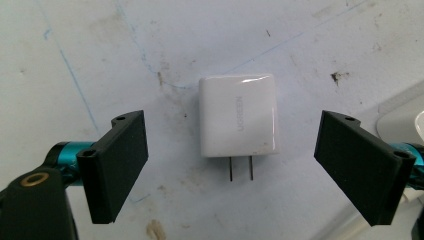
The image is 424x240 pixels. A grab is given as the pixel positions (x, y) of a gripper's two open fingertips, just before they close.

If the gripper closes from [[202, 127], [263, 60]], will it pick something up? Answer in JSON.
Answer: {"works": false, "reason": "finger_hits_object"}

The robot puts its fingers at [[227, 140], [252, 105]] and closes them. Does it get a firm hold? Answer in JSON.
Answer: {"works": false, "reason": "too_narrow"}

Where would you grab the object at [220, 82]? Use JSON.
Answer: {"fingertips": [[184, 120], [285, 117]]}

